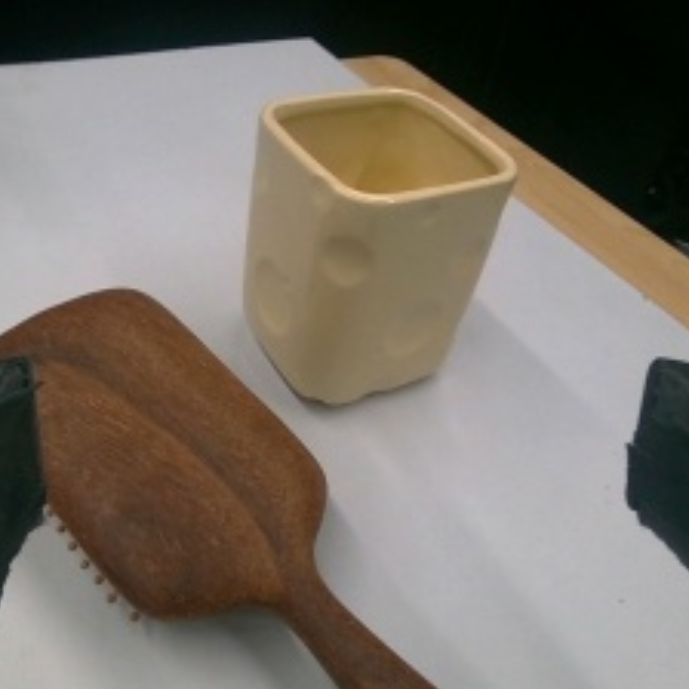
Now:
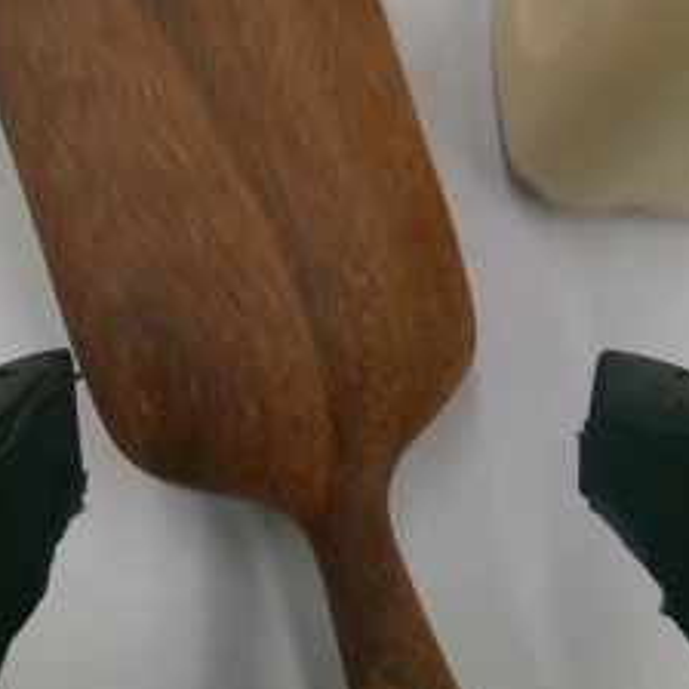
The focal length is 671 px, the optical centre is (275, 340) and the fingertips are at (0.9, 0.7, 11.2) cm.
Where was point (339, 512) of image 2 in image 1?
[292, 584]
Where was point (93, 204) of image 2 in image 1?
[82, 469]
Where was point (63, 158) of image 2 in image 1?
[56, 454]
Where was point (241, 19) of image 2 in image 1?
[129, 359]
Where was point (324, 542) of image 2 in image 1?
[293, 610]
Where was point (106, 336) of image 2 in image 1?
[113, 538]
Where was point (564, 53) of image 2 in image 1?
[293, 327]
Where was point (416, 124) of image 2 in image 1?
[236, 378]
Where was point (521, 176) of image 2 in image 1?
[308, 398]
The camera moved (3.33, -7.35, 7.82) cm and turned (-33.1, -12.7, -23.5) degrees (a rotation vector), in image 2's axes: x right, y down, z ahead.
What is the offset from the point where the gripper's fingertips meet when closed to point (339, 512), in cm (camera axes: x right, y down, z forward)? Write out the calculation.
Same point in image 1: (292, 584)
Lens distortion: small
With the camera's turn undone = (292, 584) rotated by (33.1, 12.7, 23.5) degrees = (422, 212)
Shift in y = 212 - 512 = -300 px
Pixels from centre = 212 - 340 = -128 px
Depth = (focal length * move down - pixels from centre * move ahead) / shift = (671 * (-7.35) - (-128) * 7.82) / (-300) = (-4931.85 - (-1000.96)) / (-300) = -3930.89 / (-300) = 13.1 cm
Right of the camera = (x - centre x) * depth / focal length = (339 - 275) * 13.1 / 671 = 1.2 cm
Down from the camera = (y - centre y) * depth / focal length = (512 - 340) * 13.1 / 671 = 3.4 cm
Offset = (right, down, depth) - fingertips = (1.2, 3.4, 13.1) - (0.9, 0.7, 11.2) = (0.3, 2.7, 1.9) cm
Between the fingers? no
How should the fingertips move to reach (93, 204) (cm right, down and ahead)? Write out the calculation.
Same point in image 1: (82, 469)
Lens distortion: small
With the camera's turn undone = (82, 469) rotated by (33.1, 12.7, 23.5) degrees = (273, 15)
Shift in y = 15 - 204 = -189 px
Pixels from centre = 15 - 340 = -325 px
Depth = (focal length * move down - pixels from centre * move ahead) / shift = (671 * (-7.35) - (-325) * 7.82) / (-189) = (-4931.85 - (-2541.5)) / (-189) = -2390.35 / (-189) = 12.6 cm
Right of the camera = (x - centre x) * depth / focal length = (93 - 275) * 12.6 / 671 = -3.4 cm
Down from the camera = (y - centre y) * depth / focal length = (204 - 340) * 12.6 / 671 = -2.6 cm
Offset = (right, down, depth) - fingertips = (-3.4, -2.6, 12.6) - (0.9, 0.7, 11.2) = (-4.3, -3.3, 1.4) cm
Between the fingers? no
